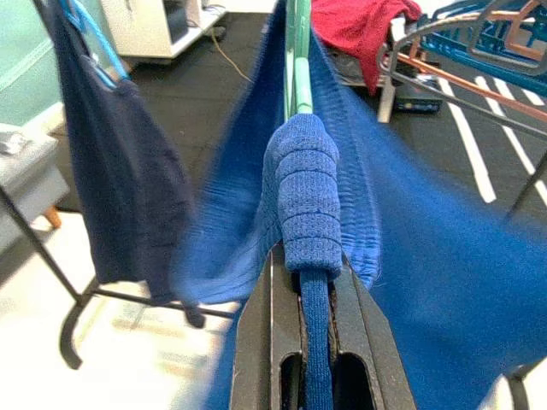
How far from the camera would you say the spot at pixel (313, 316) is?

It's roughly 7.4 cm from the lens.

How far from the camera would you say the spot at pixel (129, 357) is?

It's roughly 86.4 cm from the lens.

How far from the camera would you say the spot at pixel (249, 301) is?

It's roughly 7.7 cm from the lens.

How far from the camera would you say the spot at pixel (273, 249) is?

It's roughly 8.9 cm from the lens.

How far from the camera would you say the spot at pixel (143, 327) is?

It's roughly 91.5 cm from the lens.

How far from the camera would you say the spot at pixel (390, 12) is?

It's roughly 124.3 cm from the lens.

